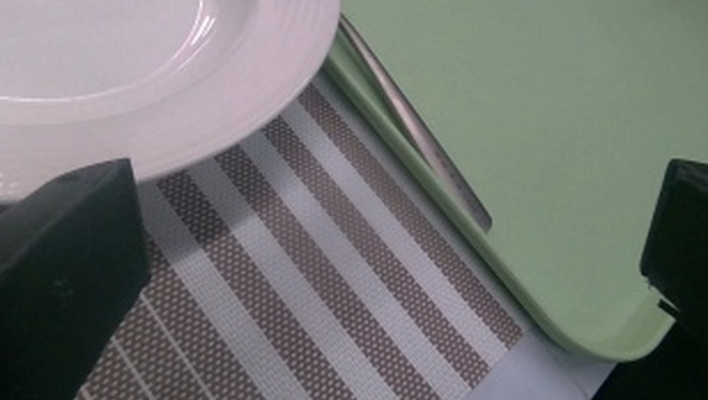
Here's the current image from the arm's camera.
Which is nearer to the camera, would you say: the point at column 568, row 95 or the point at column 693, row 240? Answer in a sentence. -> The point at column 693, row 240 is closer.
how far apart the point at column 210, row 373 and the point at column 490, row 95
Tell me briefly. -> Looks like 18.2 cm.
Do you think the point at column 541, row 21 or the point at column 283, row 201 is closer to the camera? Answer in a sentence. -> The nearer one is the point at column 283, row 201.
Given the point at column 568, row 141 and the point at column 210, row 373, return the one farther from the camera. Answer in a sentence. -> The point at column 568, row 141 lies farther out.
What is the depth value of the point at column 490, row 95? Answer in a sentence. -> The point at column 490, row 95 sits about 24.6 cm away.
